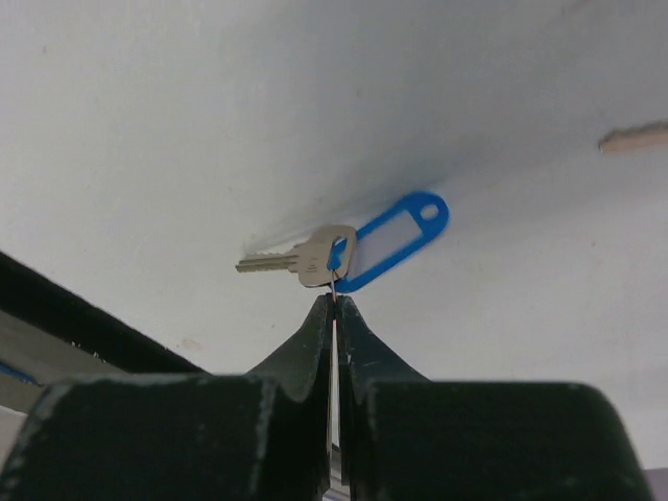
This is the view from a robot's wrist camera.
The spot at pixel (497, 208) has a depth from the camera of 14.8 cm.
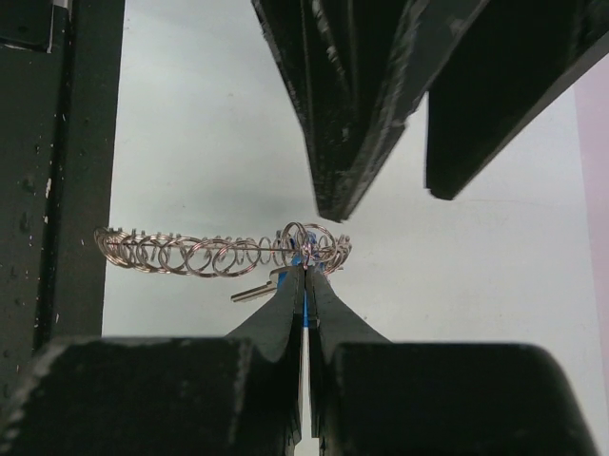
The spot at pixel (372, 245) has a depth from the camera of 40.8 cm.
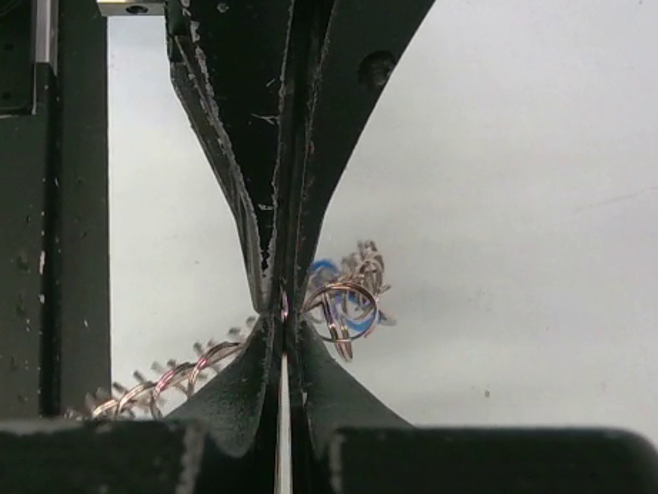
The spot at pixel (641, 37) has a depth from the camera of 49.9 cm.
